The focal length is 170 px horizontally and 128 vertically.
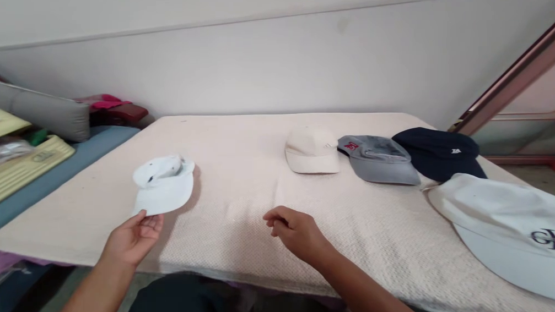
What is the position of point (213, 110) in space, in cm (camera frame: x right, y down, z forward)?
(-36.2, -34.4, 90.4)

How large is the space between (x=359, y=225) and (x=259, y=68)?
858 millimetres

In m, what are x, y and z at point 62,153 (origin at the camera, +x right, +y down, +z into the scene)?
(-0.858, -0.009, 0.548)

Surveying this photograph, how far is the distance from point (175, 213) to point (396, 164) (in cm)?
61.0

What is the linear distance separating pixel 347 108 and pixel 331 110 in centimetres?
7.2

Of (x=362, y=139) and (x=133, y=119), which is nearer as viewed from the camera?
(x=362, y=139)

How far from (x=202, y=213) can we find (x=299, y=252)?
0.851ft

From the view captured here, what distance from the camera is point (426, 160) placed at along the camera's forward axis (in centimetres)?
58.2

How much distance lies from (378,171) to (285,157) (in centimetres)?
25.8

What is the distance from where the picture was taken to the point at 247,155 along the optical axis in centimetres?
62.7

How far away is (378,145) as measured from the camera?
661 mm

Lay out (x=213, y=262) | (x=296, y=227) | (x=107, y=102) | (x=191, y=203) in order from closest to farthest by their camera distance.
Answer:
(x=296, y=227) → (x=213, y=262) → (x=191, y=203) → (x=107, y=102)

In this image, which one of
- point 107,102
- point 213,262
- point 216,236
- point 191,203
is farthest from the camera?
point 107,102

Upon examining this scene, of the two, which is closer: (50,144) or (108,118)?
(50,144)

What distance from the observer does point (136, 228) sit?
0.311 meters

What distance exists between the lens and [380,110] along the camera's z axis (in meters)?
0.954

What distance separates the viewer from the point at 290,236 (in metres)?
0.281

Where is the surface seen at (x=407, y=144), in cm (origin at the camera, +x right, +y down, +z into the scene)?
(39.5, -5.2, 63.3)

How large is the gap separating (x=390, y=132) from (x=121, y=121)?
1.246 metres

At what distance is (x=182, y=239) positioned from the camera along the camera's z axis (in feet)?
1.186

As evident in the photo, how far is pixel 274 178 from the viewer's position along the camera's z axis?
529 millimetres

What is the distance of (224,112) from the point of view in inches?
36.06

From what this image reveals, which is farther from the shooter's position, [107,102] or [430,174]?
[107,102]
